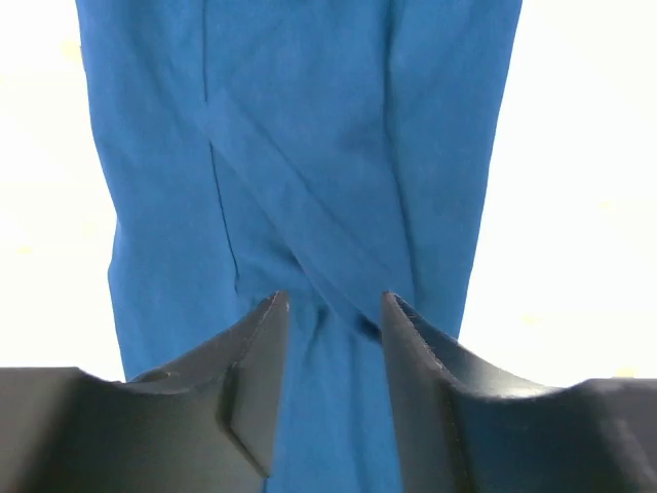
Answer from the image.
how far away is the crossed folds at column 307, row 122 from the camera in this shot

about 20.0 cm

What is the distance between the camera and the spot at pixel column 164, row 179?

about 21.9 cm

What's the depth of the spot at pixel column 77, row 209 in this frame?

about 25.3 cm

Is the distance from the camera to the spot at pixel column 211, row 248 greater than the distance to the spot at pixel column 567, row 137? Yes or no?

yes

